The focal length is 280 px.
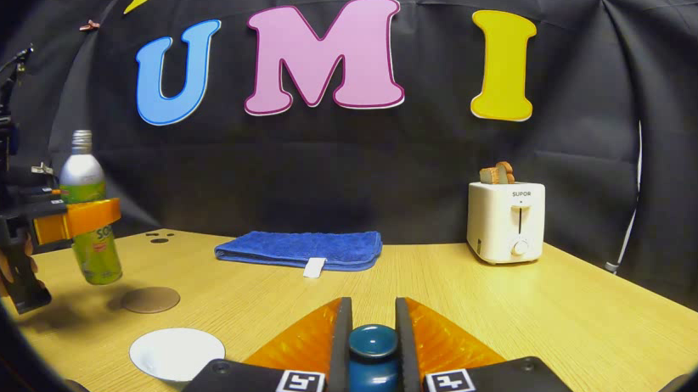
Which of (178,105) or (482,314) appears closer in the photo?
(482,314)

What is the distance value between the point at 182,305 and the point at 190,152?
519mm

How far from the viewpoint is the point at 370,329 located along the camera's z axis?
0.370 ft

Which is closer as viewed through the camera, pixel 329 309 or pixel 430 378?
pixel 430 378

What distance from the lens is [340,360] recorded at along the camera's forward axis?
3.31 inches

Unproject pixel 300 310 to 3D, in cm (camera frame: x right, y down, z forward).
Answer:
(-6.8, 17.6, 33.4)

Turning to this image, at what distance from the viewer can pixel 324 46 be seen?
54.3 cm

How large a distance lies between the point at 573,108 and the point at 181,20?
1.114m

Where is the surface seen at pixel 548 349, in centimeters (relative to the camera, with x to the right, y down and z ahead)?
(19.1, 17.8, 17.2)

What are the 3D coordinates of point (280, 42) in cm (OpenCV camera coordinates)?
(-17.8, -42.3, 55.3)

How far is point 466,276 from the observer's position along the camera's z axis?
16.44 inches

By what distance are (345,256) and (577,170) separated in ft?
1.925

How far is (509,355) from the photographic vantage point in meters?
0.185

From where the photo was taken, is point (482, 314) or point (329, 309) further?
point (482, 314)

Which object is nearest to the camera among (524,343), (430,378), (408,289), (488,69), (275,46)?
(430,378)

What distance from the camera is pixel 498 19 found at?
1.408 feet

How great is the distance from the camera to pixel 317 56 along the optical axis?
554 mm

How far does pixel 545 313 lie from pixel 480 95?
50.5cm

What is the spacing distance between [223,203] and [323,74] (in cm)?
46.9

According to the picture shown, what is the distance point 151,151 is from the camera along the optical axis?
2.231ft

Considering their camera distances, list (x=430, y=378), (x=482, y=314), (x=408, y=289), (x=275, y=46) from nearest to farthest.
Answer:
(x=430, y=378)
(x=482, y=314)
(x=408, y=289)
(x=275, y=46)

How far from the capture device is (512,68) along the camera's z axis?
467mm

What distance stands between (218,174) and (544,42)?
92.6 cm
